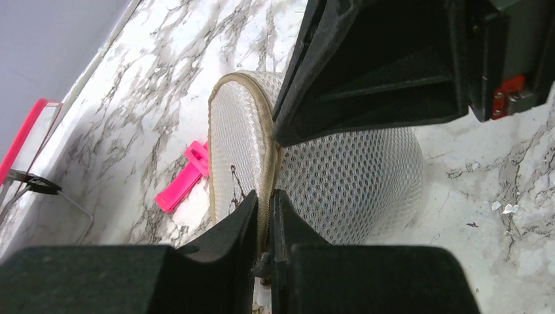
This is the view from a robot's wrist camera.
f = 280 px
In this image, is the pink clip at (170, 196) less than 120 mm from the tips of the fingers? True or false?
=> False
